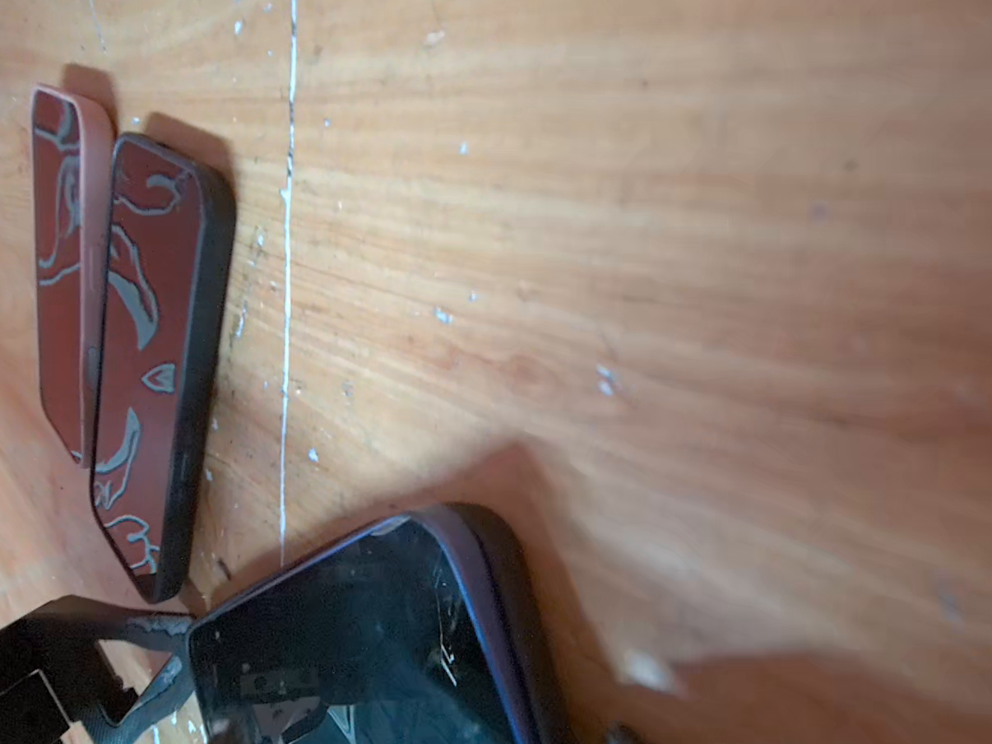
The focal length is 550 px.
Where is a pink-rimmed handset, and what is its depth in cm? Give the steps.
Pixel: (73, 136)
Endpoints: (64, 445), (73, 93)
Size in the image = sqrt((73 - 64)^2 + (445 - 93)^2) = 352 px
True size ≈ 14.8 cm
Distance = focal length * true size / size in the image = 550 * 14.8 / 352 = 23.1 cm
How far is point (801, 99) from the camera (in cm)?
6.9
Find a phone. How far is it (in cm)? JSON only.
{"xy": [172, 201], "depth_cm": 16.8}
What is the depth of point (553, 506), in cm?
10.0
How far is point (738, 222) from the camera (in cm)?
7.5
